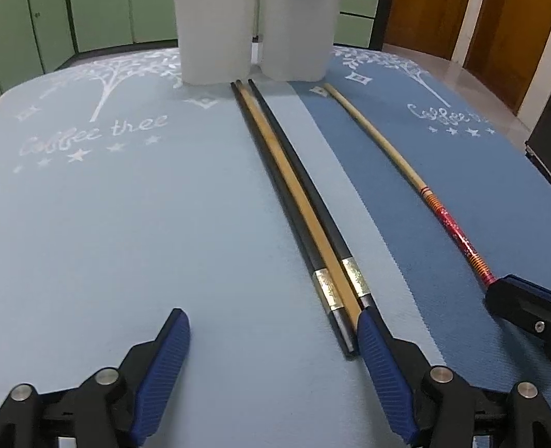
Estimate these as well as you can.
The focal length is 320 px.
**Question:** Give the 3D distance separating the spot at x=151, y=18 and the spot at x=373, y=430. Use millimetres.
**Answer:** 2229mm

**Question:** Next, the distance between the spot at x=445, y=215 and the spot at x=63, y=230. Use millimetres.
**Answer:** 220mm

**Question:** Please identify which of the spot at x=219, y=18 and the spot at x=346, y=247 is nearest the camera.
**Answer:** the spot at x=346, y=247

**Question:** Guess how far the spot at x=373, y=430 is from the lens. Use millimetres.
**Answer:** 97mm

**Question:** Work out how far the spot at x=219, y=18 is from the spot at x=346, y=247. Use millimetres.
**Answer:** 208mm

**Question:** Estimate the camera's range to the spot at x=63, y=230. Use millimetres.
**Answer:** 146mm

**Question:** Camera distance of the spot at x=445, y=215? Use millimetres.
**Answer:** 171mm

